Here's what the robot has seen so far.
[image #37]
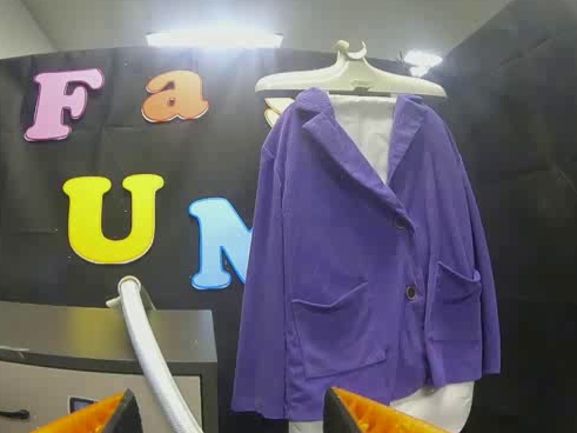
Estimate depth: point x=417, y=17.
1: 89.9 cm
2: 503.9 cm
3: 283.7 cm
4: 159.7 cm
3
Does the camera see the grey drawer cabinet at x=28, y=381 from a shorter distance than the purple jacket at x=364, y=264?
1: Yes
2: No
1
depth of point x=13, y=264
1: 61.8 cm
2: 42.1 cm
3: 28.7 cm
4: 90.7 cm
4
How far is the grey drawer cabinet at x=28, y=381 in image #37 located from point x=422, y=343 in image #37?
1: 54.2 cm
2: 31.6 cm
1
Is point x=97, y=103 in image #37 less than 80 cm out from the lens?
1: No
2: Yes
1
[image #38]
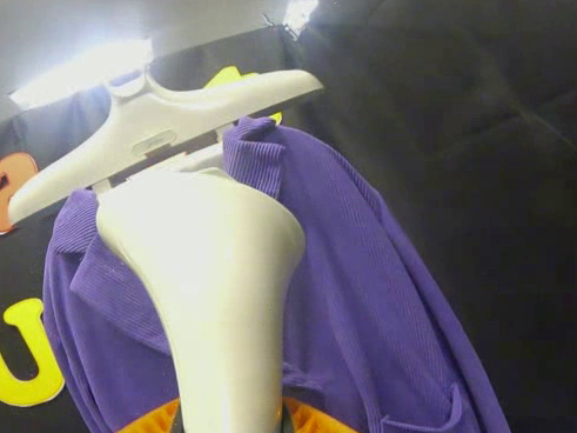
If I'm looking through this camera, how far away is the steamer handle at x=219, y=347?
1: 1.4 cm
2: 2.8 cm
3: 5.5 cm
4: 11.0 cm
4
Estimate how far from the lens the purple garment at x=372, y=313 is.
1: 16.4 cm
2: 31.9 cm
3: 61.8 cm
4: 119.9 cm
2
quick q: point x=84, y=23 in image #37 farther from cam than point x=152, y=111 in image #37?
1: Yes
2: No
1
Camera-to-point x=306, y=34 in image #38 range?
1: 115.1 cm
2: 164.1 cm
1
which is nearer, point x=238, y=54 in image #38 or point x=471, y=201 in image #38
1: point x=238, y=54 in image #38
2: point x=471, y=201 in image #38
2
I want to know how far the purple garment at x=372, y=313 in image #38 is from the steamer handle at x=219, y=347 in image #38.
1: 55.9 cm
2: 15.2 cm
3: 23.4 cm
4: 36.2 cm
3
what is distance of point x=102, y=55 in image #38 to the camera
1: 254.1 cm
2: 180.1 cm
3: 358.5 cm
1
